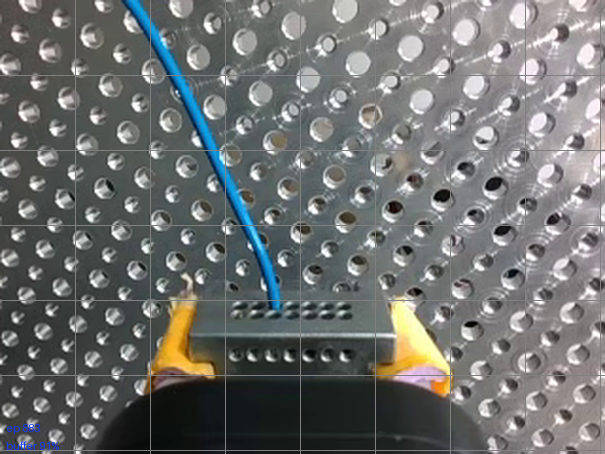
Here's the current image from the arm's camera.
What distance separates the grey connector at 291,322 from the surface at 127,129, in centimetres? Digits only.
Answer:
15.9
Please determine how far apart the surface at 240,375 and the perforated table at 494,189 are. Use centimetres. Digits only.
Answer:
15.5
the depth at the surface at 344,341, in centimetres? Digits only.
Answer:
11.1
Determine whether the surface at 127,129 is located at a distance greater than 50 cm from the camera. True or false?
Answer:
False.
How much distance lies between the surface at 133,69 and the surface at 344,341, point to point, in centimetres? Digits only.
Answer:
16.8
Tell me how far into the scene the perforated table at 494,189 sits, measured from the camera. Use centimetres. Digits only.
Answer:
23.3
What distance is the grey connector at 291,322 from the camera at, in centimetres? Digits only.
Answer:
11.4
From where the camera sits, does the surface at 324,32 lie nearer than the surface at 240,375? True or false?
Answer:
False.
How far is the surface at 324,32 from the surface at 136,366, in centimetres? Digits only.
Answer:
17.8
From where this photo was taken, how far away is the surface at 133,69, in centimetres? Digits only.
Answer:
23.3
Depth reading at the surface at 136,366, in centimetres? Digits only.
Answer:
27.8
